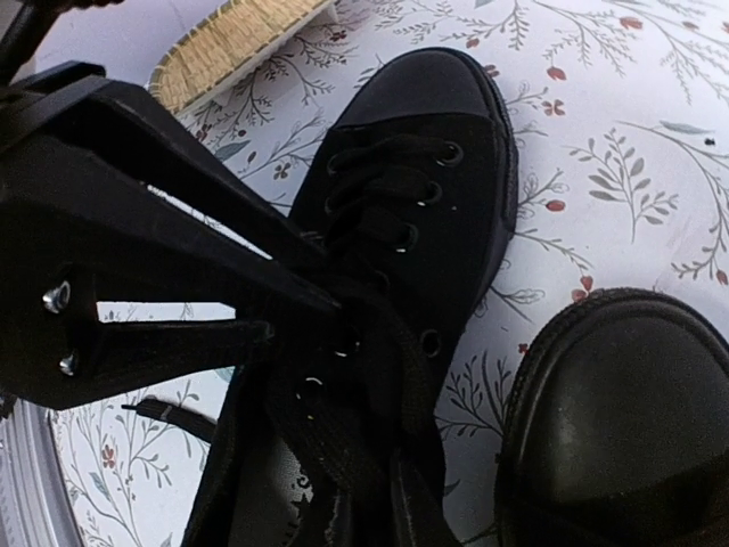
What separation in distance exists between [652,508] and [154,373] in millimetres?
124

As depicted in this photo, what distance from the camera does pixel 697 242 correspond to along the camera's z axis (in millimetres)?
112

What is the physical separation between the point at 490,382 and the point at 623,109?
5.48 inches

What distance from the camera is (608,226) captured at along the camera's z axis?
0.13m

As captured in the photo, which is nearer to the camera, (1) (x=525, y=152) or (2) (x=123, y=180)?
(2) (x=123, y=180)

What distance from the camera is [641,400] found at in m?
0.07

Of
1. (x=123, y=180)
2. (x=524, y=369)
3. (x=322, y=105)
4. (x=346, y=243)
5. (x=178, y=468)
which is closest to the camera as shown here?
(x=123, y=180)

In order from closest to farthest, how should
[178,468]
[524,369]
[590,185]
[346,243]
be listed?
[524,369]
[346,243]
[590,185]
[178,468]

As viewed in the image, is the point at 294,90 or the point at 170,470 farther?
the point at 294,90

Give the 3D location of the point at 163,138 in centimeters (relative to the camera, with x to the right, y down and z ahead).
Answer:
(-4.6, -3.0, 7.7)

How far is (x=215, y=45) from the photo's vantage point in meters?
0.31

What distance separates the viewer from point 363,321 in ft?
0.34

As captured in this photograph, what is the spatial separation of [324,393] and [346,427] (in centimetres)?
1.3

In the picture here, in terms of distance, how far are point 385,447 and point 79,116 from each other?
0.11 m

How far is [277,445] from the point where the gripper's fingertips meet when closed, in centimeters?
2.6

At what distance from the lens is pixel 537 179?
0.490ft

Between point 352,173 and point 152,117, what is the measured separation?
0.07 meters

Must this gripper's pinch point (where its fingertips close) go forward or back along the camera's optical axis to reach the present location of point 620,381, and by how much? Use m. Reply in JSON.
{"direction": "back", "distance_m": 0.019}

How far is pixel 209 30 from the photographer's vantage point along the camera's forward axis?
0.31m

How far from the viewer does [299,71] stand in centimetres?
25.1

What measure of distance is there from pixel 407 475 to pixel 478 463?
0.185 ft

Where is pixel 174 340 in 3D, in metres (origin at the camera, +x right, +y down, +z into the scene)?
(-0.048, 0.017, 0.088)

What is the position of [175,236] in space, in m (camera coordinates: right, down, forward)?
(-0.037, -0.007, 0.070)

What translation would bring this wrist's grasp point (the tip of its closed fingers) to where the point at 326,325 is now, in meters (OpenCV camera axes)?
(-0.012, -0.039, 0.005)

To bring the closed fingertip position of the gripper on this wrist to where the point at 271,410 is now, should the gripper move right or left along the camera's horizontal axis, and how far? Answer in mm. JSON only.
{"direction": "left", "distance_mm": 26}

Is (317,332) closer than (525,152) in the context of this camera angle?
Yes

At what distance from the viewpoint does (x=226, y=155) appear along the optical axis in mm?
241
